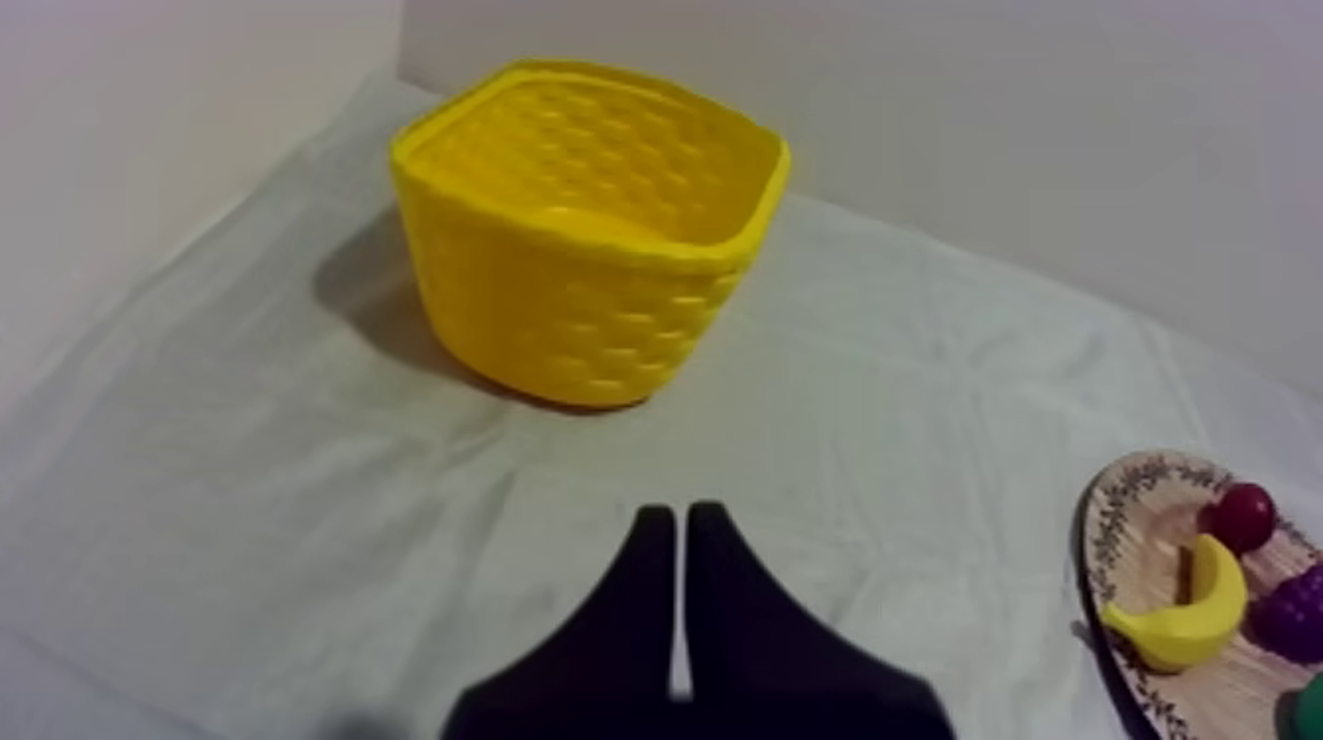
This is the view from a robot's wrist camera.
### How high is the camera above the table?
279 mm.

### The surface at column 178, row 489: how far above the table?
0 mm.

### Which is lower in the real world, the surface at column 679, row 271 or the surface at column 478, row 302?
The surface at column 478, row 302.

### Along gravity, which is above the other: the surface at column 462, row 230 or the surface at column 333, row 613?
The surface at column 462, row 230.

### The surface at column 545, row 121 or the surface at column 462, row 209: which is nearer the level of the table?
The surface at column 545, row 121.

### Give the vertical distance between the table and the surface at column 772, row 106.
73 mm.

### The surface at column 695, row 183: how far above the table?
51 mm.

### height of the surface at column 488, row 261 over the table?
85 mm.

